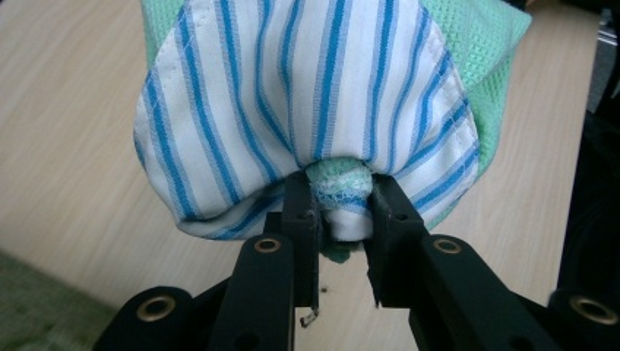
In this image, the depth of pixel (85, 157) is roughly eleven inches.
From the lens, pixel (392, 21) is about three inches away.
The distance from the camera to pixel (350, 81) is three inches.
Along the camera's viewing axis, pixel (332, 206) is three inches out.
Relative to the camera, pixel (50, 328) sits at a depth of seven inches.
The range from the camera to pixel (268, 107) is four inches.
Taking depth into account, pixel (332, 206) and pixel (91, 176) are eleven inches apart.
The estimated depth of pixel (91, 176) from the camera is eleven inches.
